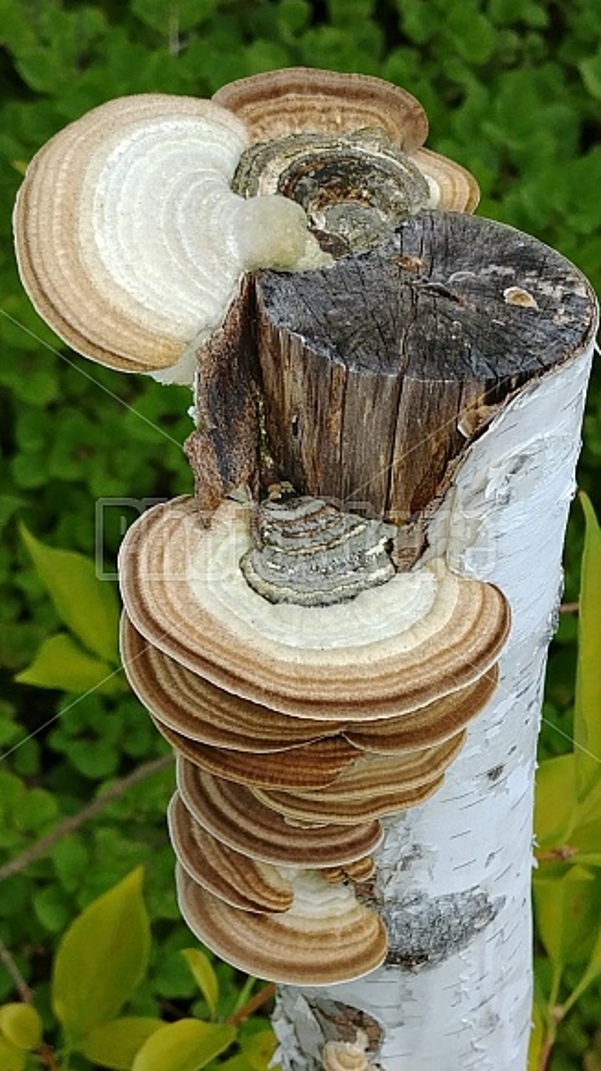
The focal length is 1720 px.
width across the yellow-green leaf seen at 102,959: 2.7 cm
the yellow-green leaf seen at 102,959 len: 5.8 cm
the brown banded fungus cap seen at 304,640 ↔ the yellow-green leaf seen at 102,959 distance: 23.0 cm
